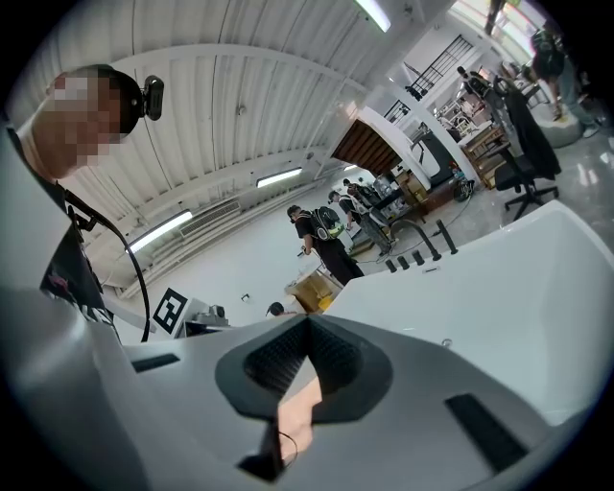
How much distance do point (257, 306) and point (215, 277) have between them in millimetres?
1121

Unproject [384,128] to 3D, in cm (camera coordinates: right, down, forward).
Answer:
(176.3, -264.0, 253.1)

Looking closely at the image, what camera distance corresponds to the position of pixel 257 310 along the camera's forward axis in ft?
9.601

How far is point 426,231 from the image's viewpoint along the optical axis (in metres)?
1.935

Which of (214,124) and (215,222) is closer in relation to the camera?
(214,124)

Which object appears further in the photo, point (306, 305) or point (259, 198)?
point (259, 198)

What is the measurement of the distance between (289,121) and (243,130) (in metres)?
0.809

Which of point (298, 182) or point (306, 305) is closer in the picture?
point (306, 305)

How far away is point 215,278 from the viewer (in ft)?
9.219

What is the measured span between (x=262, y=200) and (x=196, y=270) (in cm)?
237.9

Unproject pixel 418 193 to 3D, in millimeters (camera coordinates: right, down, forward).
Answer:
(2284, -1057, 2425)

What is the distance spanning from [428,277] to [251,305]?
3.158 metres

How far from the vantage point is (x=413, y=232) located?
2.283 m

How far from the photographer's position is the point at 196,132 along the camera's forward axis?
3.794 ft

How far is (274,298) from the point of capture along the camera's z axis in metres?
3.155

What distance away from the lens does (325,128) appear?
264.7 centimetres

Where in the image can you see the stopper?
[447,342]

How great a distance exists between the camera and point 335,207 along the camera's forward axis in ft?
14.696
